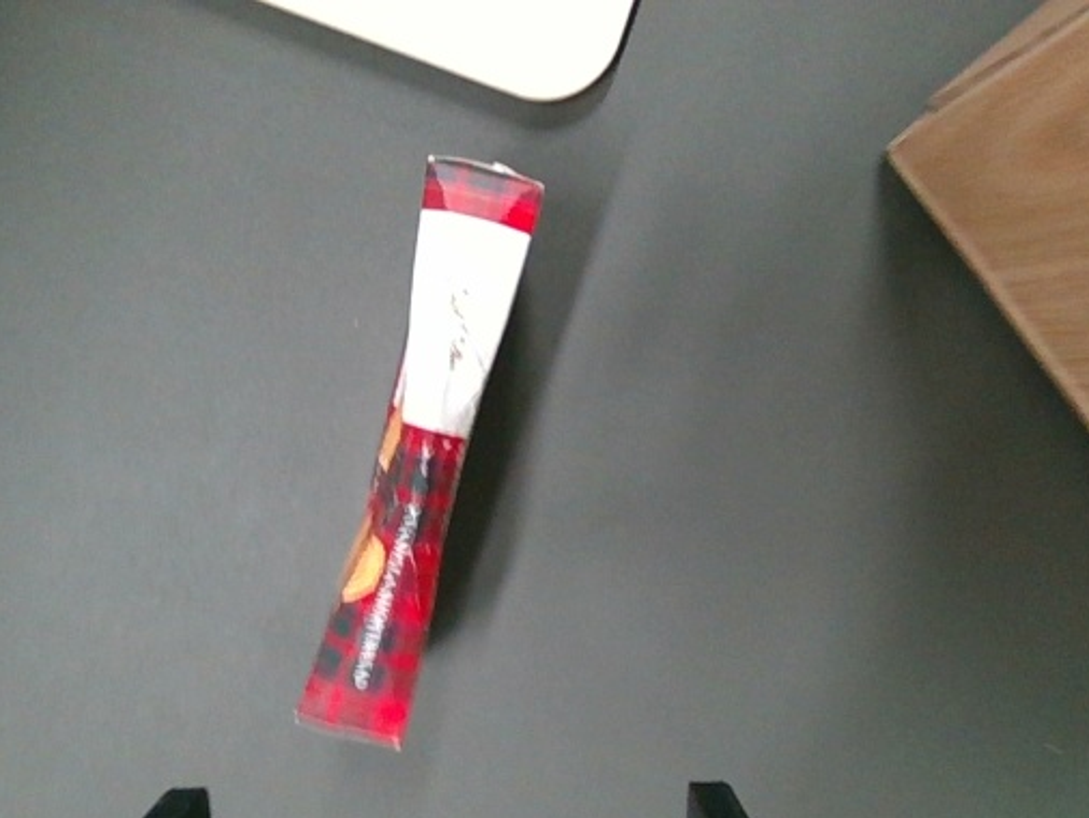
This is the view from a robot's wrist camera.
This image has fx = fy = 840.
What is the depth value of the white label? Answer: Approximately 281 millimetres.
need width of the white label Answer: 32 millimetres or so.
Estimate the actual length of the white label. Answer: Roughly 71 millimetres.
